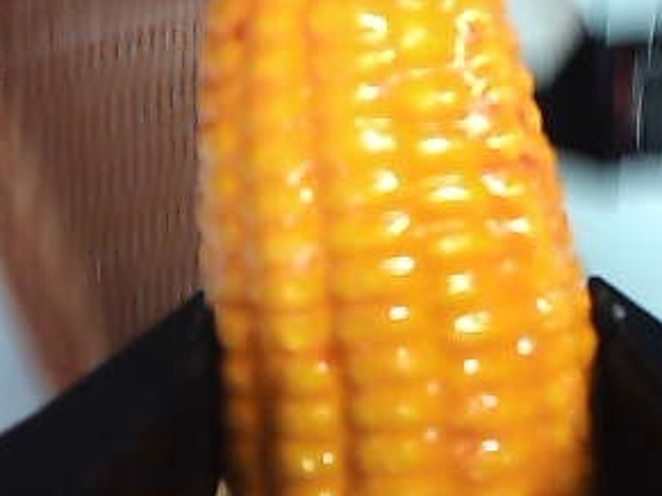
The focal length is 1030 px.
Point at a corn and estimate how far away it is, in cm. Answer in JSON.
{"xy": [394, 276], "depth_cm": 10.3}
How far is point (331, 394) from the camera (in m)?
0.10
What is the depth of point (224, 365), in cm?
11.5
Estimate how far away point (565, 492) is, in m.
0.10
